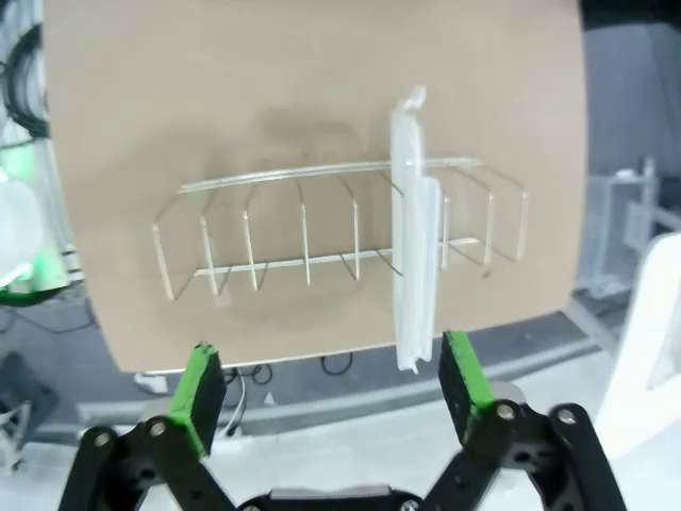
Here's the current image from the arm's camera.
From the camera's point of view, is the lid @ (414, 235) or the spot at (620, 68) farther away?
The spot at (620, 68).
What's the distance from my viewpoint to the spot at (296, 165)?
36 cm.
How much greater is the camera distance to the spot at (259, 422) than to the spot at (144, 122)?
126 cm.
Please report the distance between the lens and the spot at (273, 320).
42 cm.
